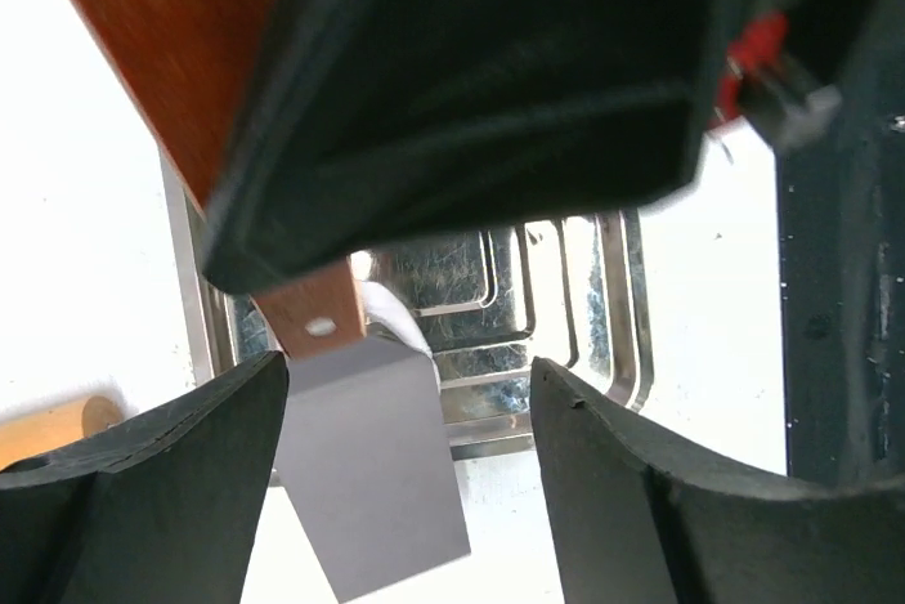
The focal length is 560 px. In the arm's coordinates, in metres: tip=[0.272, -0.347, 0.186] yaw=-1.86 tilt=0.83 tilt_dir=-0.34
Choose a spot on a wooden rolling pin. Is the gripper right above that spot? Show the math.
Wooden rolling pin: at (25, 437)
Spot straight below the gripper: (402, 315)
Offset right in the image ≈ -0.193 m
Offset up in the image ≈ -0.062 m
Image right, in the arm's axes = (cos(yaw), sin(yaw)) = (cos(-1.86), sin(-1.86)) = (-0.285, -0.958)
Image up, in the arm's axes = (-sin(yaw), cos(yaw)) = (0.958, -0.285)
Move = offset right · image right + offset up · image up = -0.193 · (-0.285, -0.958) + (-0.062) · (0.958, -0.285) = (-0.004, 0.203) m
Goal = tip + move = (0.272, -0.347) + (-0.004, 0.203) = (0.268, -0.144) m
Length of the move = √((-0.004)² + 0.203²) = 0.203 m
Lined up (within 0.02 m)? 0.203 ≥ 0.02, so no
